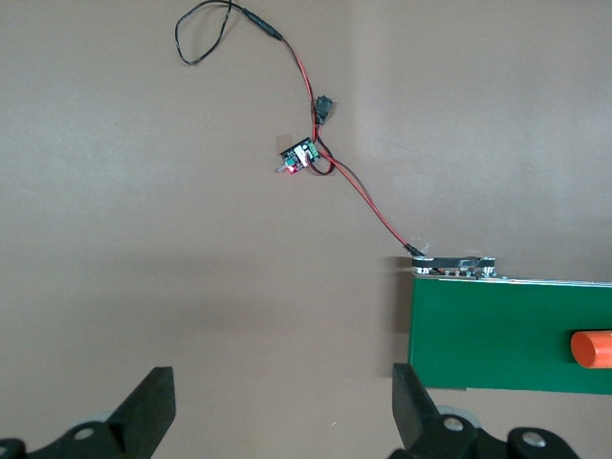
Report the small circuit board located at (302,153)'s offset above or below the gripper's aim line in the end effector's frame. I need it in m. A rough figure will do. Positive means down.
-0.15

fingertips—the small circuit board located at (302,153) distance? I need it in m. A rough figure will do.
0.42

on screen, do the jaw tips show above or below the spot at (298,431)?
above

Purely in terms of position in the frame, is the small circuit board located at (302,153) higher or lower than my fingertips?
higher

